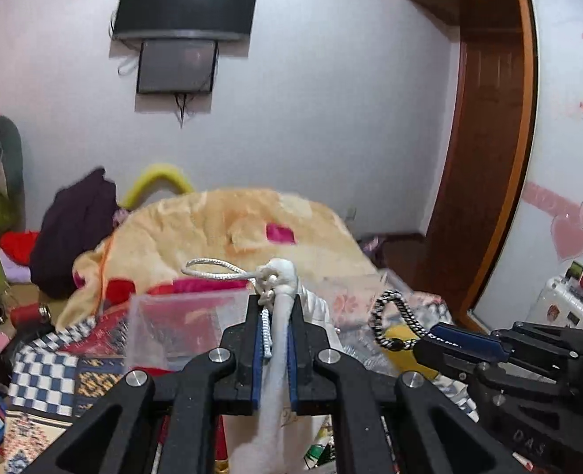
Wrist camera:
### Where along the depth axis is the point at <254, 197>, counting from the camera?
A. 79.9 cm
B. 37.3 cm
A

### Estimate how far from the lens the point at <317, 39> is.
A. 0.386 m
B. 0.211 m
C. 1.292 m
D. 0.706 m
C

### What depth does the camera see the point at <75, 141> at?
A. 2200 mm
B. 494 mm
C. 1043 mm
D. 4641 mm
C

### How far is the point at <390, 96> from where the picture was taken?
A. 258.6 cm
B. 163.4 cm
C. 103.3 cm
B

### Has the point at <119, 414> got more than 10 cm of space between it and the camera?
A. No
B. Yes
A

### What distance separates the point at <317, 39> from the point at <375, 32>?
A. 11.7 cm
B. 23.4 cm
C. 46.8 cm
C

